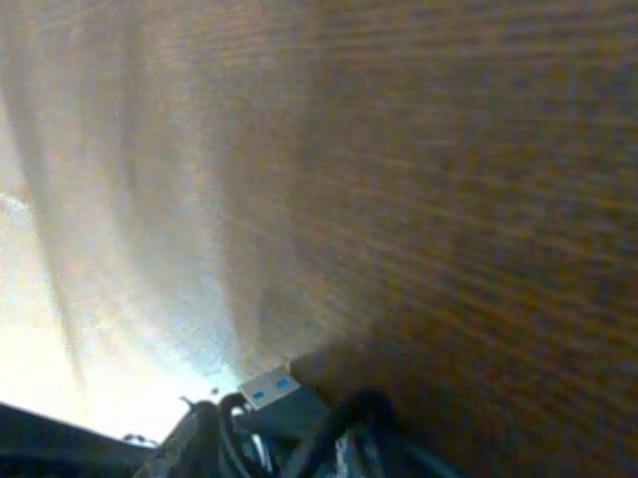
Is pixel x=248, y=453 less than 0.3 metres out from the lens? Yes
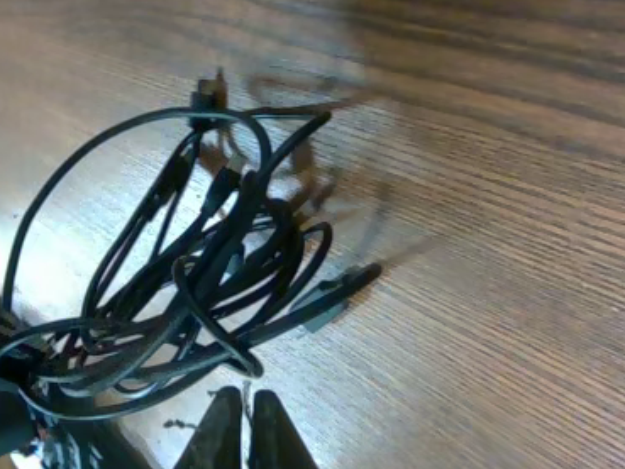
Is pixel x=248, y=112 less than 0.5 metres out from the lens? Yes
